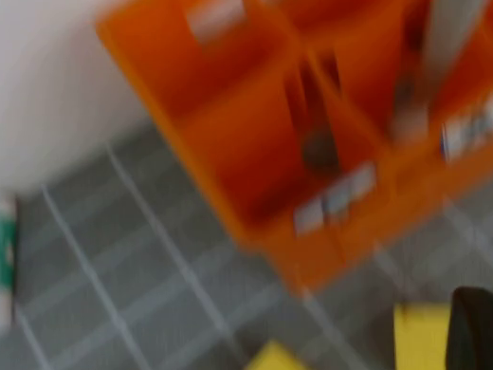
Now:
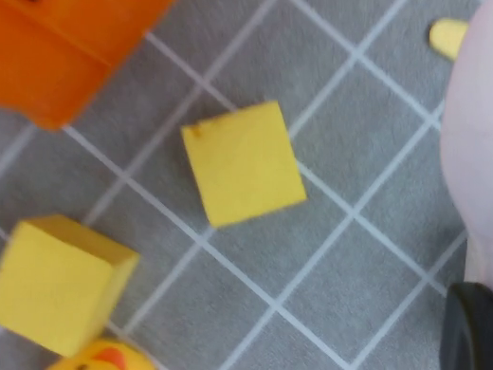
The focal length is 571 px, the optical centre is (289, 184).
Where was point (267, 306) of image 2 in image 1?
out of view
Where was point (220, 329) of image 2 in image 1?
out of view
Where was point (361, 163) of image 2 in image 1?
out of view
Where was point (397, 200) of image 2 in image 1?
out of view
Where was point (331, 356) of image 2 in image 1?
out of view
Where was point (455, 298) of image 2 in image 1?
on the gripper
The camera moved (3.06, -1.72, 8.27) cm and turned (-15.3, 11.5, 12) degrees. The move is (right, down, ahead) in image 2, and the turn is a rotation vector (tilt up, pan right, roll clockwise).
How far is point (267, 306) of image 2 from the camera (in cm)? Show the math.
Same point in image 1: out of view, so can't triangulate
Estimated depth ≈ 25.2 cm
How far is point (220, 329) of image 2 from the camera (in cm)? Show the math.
Same point in image 1: out of view, so can't triangulate
Estimated depth ≈ 25.2 cm
